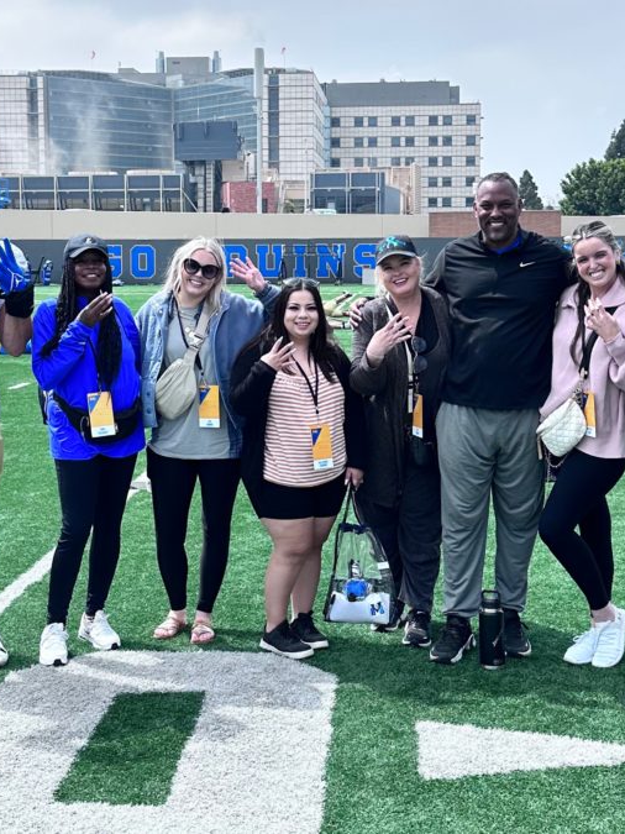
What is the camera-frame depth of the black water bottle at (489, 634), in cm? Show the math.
Edge pixels: (488, 589), (492, 669)
Actual size across the view ≈ 33.7 cm
Apparent size = sqrt((492 - 488)^2 + (669 - 589)^2) = 80 px
Focal length ≈ 1170 px
Distance = focal length * actual size / apparent size = 1170 * 33.7 / 80 = 492.9 cm
